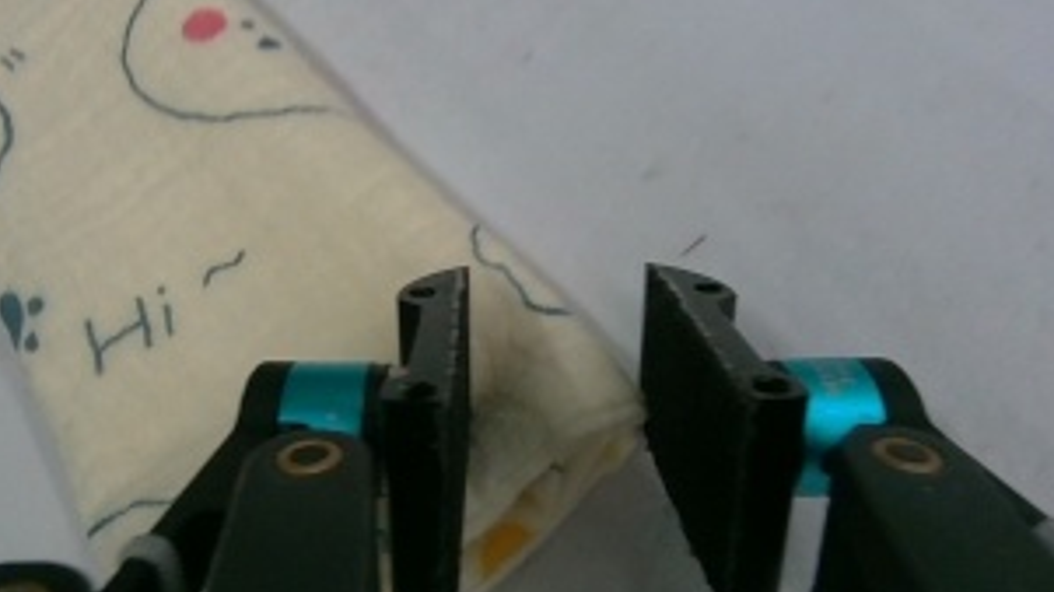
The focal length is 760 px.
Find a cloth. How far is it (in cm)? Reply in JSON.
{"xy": [197, 225], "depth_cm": 12.3}
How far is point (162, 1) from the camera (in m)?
0.16
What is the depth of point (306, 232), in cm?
11.6
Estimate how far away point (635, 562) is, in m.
0.10
